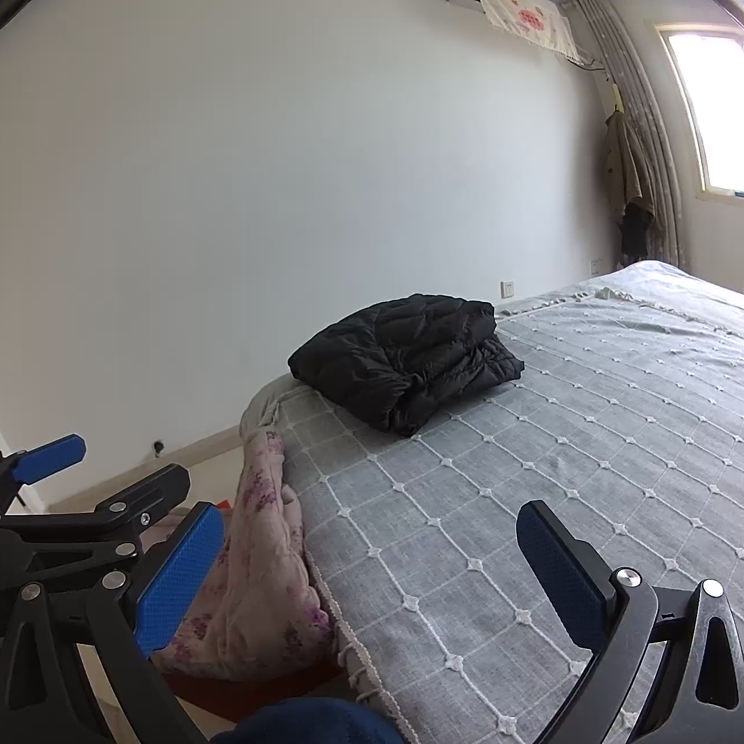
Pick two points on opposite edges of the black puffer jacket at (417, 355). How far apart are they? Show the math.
True size ≈ 24.3 cm
Endpoints: (332, 401), (493, 315)
Apparent size = √((493 − 332)² + (401 − 315)²) = 183 px
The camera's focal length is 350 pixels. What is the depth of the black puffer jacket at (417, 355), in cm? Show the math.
Depth = focal length × true size ÷ apparent size = 350 × 24.3 ÷ 183 = 46.5 cm
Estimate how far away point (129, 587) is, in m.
0.065
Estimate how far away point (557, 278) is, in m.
1.779
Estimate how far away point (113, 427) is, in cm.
109.8
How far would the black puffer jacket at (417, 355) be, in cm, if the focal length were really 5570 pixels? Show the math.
Depth = focal length × true size ÷ apparent size = 5570 × 24.3 ÷ 183 = 739.6 cm
